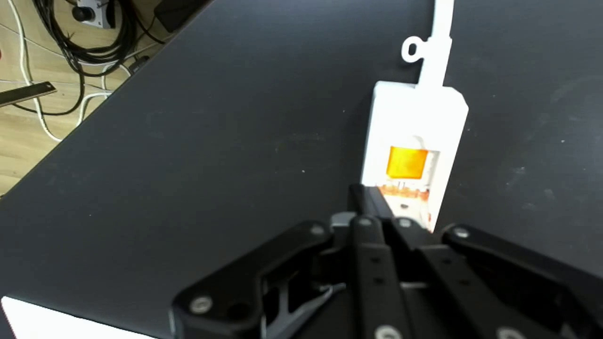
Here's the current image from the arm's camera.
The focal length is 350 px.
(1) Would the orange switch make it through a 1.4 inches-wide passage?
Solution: yes
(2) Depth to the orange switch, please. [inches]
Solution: ~8.1 inches
